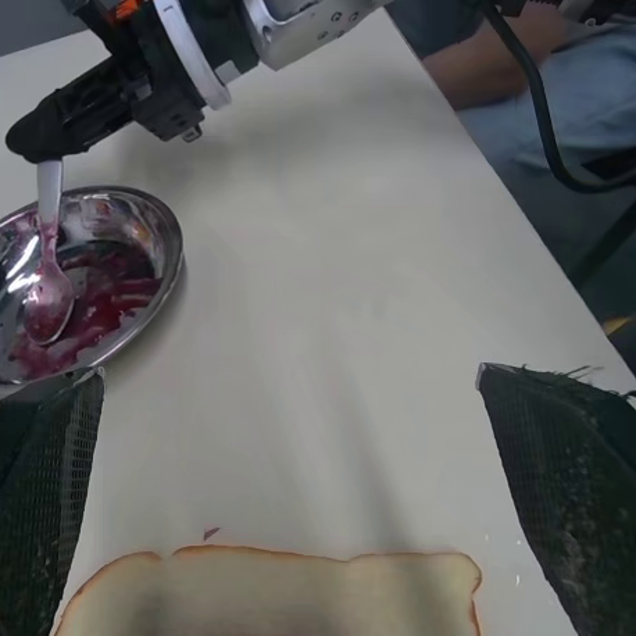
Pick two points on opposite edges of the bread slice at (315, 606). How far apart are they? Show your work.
Real span ≈ 12.7 cm
Edge pixels: (68, 606), (472, 606)
Span in the image = 472 − 68 = 404 px
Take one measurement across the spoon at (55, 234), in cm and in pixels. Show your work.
Real span ≈ 9.9 cm
Edge pixels: (45, 345), (62, 167)
Span in the image = √((62 − 45)² + (345 − 167)²) = 179 px
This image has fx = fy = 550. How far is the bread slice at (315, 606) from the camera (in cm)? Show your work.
Distance = focal length × real span / span in the image = 550 × 12.7 / 404 = 17.3 cm
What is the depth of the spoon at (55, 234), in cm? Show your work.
Distance = focal length × real span / span in the image = 550 × 9.9 / 179 = 30.4 cm
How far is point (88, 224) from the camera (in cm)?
30.6
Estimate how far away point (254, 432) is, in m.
0.221
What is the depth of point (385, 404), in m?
0.217
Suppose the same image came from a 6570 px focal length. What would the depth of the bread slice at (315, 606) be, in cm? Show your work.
Distance = focal length × real span / span in the image = 6570 × 12.7 / 404 = 206.5 cm
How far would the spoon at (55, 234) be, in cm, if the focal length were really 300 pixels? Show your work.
Distance = focal length × real span / span in the image = 300 × 9.9 / 179 = 16.6 cm
